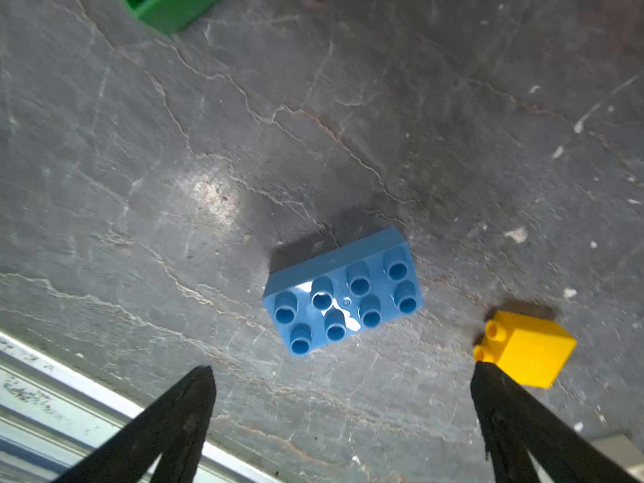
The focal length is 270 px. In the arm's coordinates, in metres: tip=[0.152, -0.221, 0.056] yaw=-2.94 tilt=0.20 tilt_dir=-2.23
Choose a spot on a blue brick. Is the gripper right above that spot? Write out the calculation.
Blue brick: pixel (343, 296)
Where the gripper would land: (336, 341)
Gap right in the image ≈ 0.004 m
Gap up in the image ≈ 0.018 m
Image right, in the arm's axes = (cos(yaw), sin(yaw)) = (cos(-2.94), sin(-2.94)) = (-0.980, -0.200)
Image up, in the arm's axes = (-sin(yaw), cos(yaw)) = (0.200, -0.980)
Move = gap right × image right + gap up × image up = 0.004 × (-0.980, -0.200) + 0.018 × (0.200, -0.980) = (0.000, -0.018) m
Goal = tip + move = (0.152, -0.221) + (0.000, -0.018) = (0.152, -0.239) m
Length of the move = √(0.000² + (-0.018)²) = 0.018 m
Lined up (within 0.02 m)? 0.018 < 0.02, so yes
